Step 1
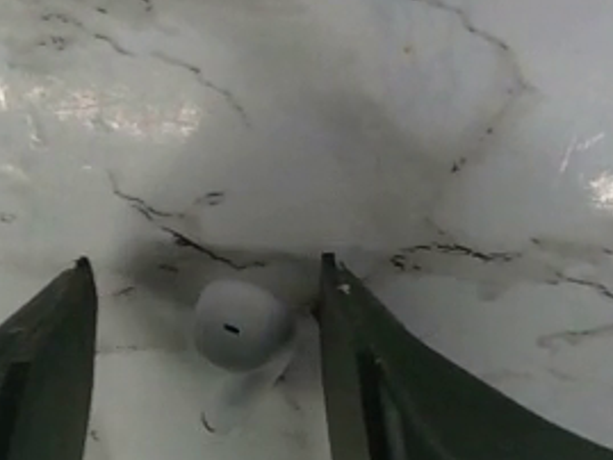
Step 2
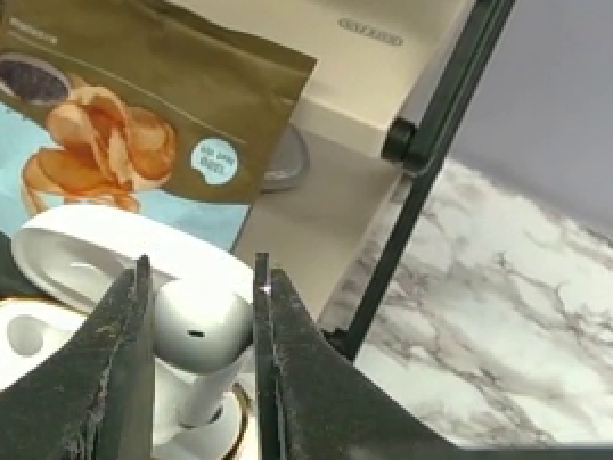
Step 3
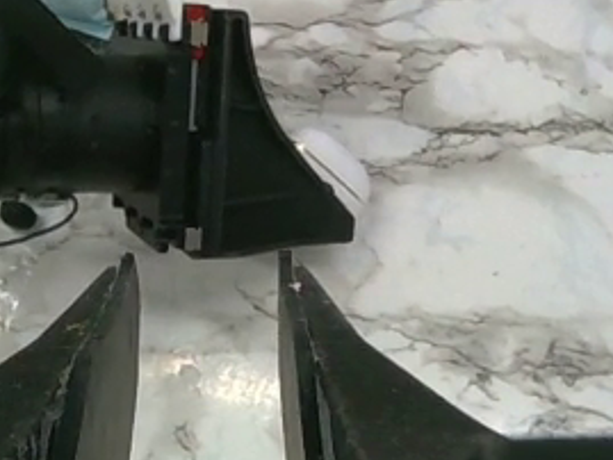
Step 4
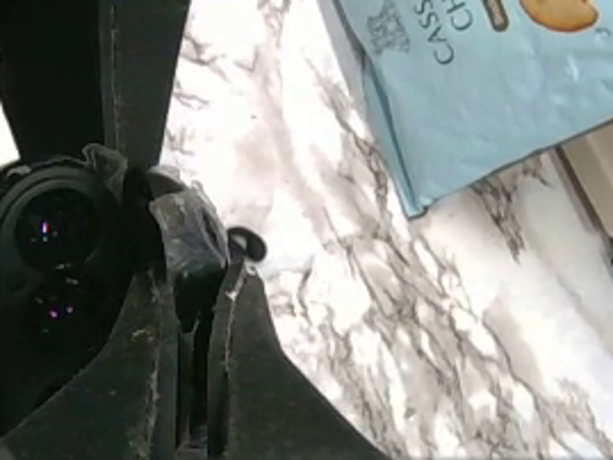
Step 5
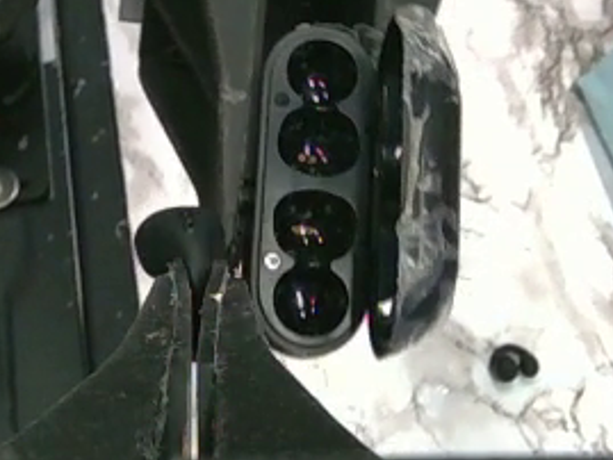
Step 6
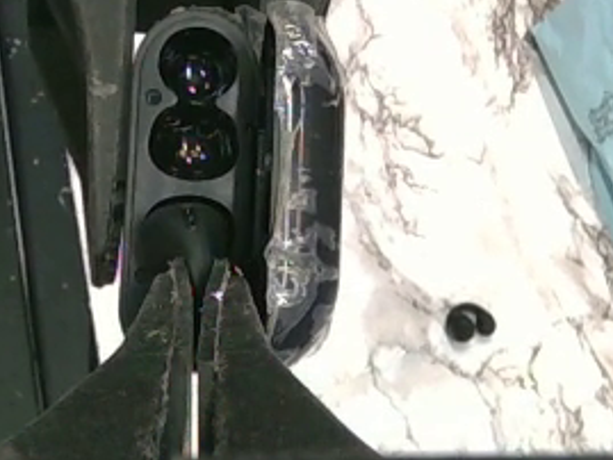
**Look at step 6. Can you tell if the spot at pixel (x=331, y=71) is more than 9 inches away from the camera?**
No.

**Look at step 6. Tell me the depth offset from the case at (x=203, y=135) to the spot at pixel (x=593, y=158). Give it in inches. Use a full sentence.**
The offset in depth of the spot at pixel (x=593, y=158) relative to the case at (x=203, y=135) is 15.9 inches.

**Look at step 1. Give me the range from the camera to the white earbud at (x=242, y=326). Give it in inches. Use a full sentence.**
The z-distance from the camera to the white earbud at (x=242, y=326) is 6.1 inches.

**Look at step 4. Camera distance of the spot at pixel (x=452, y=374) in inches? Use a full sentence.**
The spot at pixel (x=452, y=374) has a depth from the camera of 20.0 inches.

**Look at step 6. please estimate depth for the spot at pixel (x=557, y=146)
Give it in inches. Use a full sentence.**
The spot at pixel (x=557, y=146) has a depth from the camera of 22.8 inches.

